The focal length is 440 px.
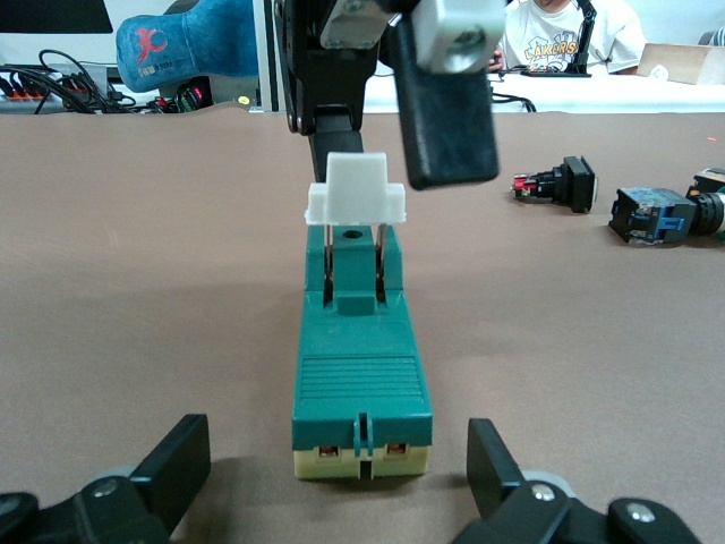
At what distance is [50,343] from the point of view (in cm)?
20.0

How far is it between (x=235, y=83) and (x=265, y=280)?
589 millimetres

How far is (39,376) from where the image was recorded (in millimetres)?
182

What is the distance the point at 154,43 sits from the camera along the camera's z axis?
0.655m

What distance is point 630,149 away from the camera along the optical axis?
527 mm

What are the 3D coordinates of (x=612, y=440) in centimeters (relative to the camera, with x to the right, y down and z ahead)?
(9.0, 6.0, 16.0)

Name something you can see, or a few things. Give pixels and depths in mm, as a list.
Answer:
- load switch [361, 363]: 151 mm

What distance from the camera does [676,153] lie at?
1.686 ft

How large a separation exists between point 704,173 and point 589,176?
101 millimetres

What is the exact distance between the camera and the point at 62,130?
0.556 m

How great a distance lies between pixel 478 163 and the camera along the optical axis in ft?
0.389

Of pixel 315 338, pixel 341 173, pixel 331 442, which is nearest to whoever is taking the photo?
pixel 331 442

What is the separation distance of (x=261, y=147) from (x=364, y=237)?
35.9cm

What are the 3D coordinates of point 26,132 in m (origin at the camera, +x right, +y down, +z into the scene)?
(-0.426, -0.182, 0.547)

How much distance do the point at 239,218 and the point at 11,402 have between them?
0.620ft

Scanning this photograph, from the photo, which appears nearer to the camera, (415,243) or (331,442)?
(331,442)

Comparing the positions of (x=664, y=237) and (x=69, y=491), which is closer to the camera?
(x=69, y=491)

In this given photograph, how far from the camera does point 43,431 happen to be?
158 millimetres
